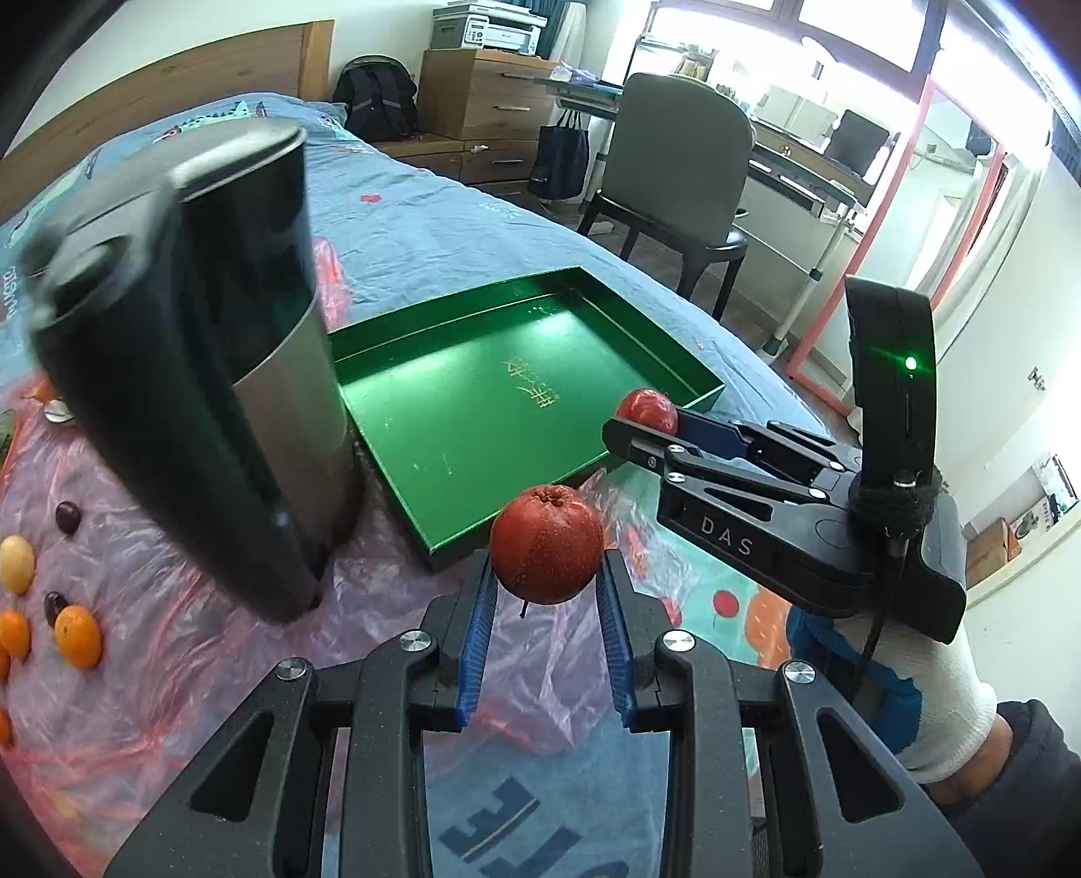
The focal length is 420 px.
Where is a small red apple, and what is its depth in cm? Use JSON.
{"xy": [546, 535], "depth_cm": 10.3}
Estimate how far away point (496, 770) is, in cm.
17.4
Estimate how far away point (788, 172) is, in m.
0.73
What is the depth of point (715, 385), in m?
0.36
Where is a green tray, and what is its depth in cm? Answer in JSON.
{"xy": [482, 394], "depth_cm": 33.5}
